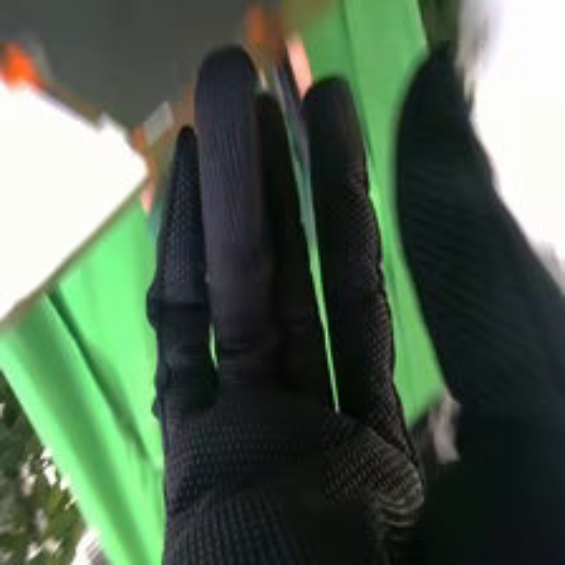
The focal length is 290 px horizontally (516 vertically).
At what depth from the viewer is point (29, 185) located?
15.4 centimetres

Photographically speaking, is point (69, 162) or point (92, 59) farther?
point (69, 162)

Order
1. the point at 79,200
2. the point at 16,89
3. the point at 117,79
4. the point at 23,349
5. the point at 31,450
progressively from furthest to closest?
the point at 31,450 → the point at 23,349 → the point at 79,200 → the point at 117,79 → the point at 16,89

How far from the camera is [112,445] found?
1.204 meters

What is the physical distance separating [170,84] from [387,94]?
1.281 metres

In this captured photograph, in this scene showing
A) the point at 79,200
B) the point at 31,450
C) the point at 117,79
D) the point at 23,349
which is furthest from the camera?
the point at 31,450

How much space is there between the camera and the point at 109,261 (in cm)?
118.3

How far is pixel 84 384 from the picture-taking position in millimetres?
1174

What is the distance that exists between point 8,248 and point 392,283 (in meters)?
1.348

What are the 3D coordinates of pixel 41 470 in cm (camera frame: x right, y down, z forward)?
(-133.0, 58.3, 154.1)

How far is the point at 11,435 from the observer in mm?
1544

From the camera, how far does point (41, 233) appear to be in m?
0.201

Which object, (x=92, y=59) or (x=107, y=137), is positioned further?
(x=107, y=137)

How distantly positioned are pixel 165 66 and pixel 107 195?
10.9 cm

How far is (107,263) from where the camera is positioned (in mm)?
1181

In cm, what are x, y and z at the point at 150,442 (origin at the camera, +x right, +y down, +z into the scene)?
(-59.0, 39.8, 123.5)

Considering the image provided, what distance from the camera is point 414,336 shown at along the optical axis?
138.4 centimetres

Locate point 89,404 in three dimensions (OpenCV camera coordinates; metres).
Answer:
(-0.819, 0.292, 1.180)

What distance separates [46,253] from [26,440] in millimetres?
1859

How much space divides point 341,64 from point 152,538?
56.95 inches

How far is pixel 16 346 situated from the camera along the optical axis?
1110 mm

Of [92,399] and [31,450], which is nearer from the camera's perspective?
[92,399]

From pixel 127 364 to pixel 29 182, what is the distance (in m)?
1.200
